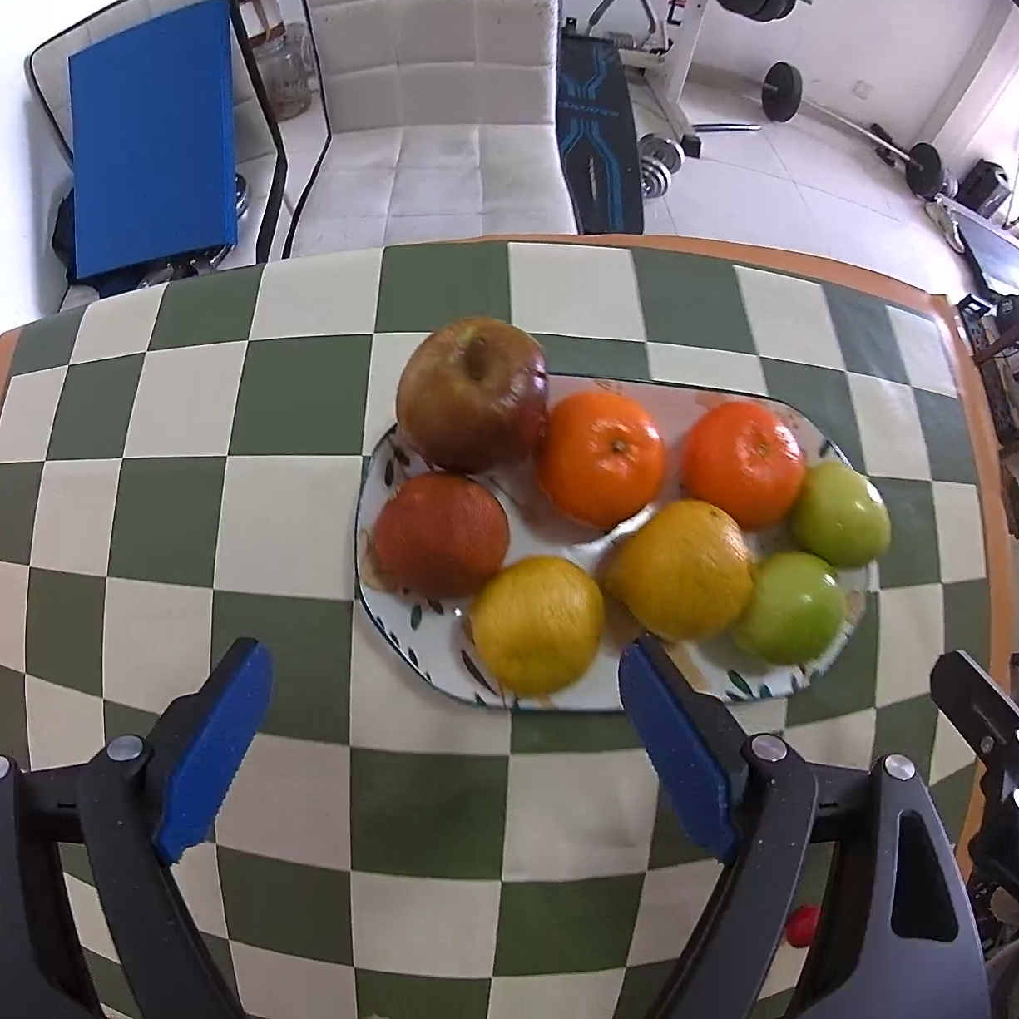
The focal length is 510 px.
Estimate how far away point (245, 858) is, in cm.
22.2
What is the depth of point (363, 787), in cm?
23.1
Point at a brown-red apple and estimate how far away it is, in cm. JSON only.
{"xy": [471, 393], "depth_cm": 19.1}
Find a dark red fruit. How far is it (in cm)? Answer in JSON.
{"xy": [442, 533], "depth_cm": 20.1}
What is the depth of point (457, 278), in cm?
29.3
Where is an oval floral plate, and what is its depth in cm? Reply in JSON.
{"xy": [407, 645], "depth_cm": 22.0}
